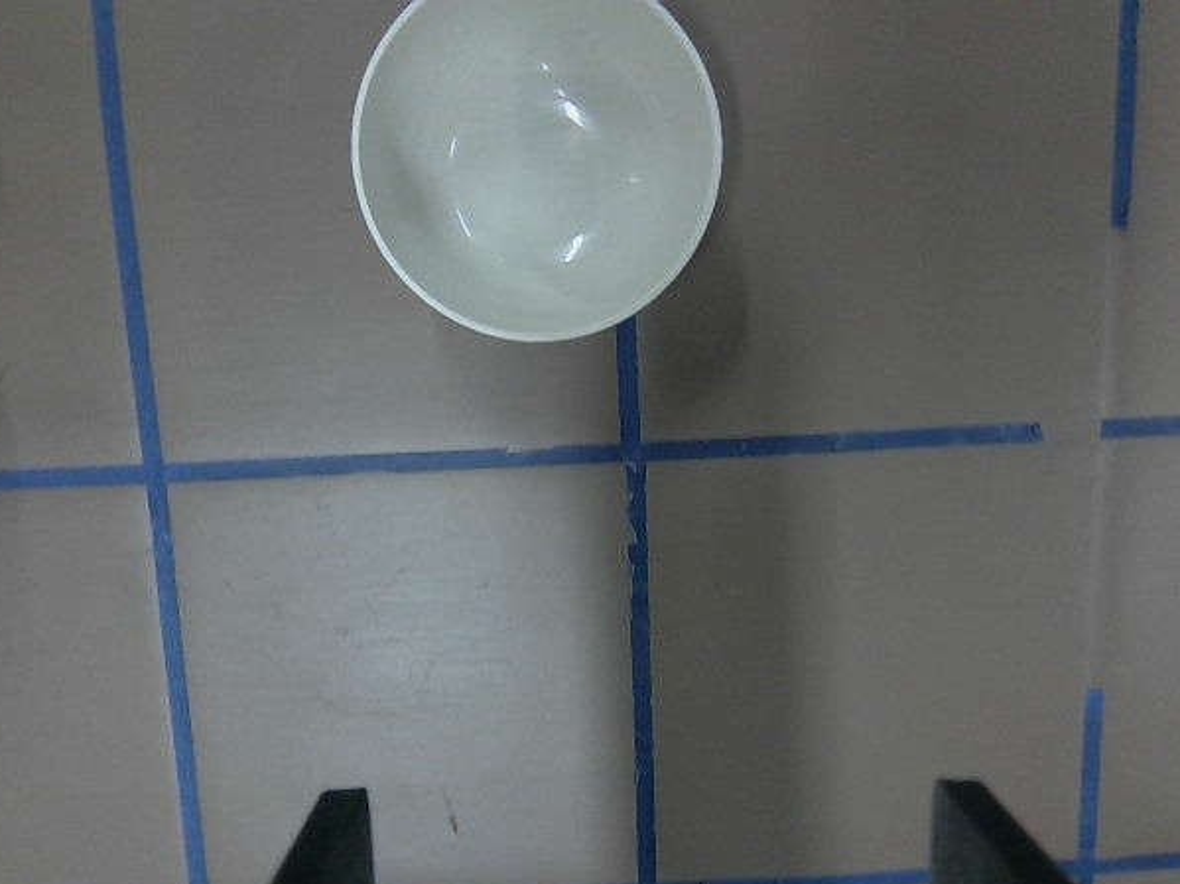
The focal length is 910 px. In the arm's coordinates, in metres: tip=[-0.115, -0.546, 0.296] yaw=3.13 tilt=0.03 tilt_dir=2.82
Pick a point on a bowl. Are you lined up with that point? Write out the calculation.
Bowl: pixel (536, 138)
Spot straight below the gripper: (588, 517)
Gap right in the image ≈ -0.021 m
Gap up in the image ≈ 0.183 m
Image right, in the arm's axes = (cos(yaw), sin(yaw)) = (cos(3.13), sin(3.13)) = (-1.000, 0.012)
Image up, in the arm's axes = (-sin(yaw), cos(yaw)) = (-0.012, -1.000)
Move = gap right · image right + gap up · image up = -0.021 · (-1.000, 0.012) + 0.183 · (-0.012, -1.000) = (0.019, -0.183) m
New position = tip + move = (-0.115, -0.546) + (0.019, -0.183) = (-0.096, -0.729) m
Length of the move = √(0.019² + (-0.183)²) = 0.184 m
Lined up (within 0.02 m)? 0.184 ≥ 0.02, so no
